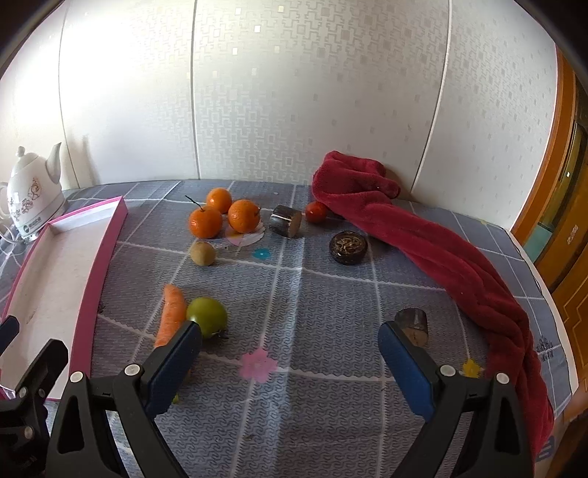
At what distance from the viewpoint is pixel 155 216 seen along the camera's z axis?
28.9 cm

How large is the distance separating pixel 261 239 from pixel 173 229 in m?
0.121

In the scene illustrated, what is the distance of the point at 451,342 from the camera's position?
172 millimetres

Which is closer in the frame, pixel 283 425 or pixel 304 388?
pixel 283 425

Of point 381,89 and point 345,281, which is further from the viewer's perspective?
point 381,89

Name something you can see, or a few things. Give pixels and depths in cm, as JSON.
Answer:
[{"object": "red tomato", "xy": [316, 211], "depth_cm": 28.7}, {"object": "dark round lid", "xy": [348, 247], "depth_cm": 23.7}, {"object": "green tomato", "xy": [207, 317], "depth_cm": 15.3}, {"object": "red towel", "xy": [441, 250], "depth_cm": 21.8}, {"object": "small yellow-brown fruit", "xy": [202, 253], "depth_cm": 21.3}, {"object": "carrot", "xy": [171, 314], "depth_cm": 15.4}]

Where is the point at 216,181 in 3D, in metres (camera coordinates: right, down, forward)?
(-0.136, -0.104, 0.375)

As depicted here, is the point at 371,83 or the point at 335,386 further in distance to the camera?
the point at 371,83

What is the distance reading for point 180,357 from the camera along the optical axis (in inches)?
3.09

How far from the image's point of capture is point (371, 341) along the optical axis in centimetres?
17.5

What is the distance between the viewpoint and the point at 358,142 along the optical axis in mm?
336

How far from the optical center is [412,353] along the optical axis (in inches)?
2.87

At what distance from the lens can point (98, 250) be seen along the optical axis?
7.55 inches

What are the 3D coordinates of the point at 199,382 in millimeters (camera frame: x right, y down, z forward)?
(-71, 107, 135)

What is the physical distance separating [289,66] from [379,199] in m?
0.235

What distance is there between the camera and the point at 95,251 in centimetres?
22.1

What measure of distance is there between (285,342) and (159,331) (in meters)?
0.103

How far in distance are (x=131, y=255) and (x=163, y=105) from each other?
0.266 meters
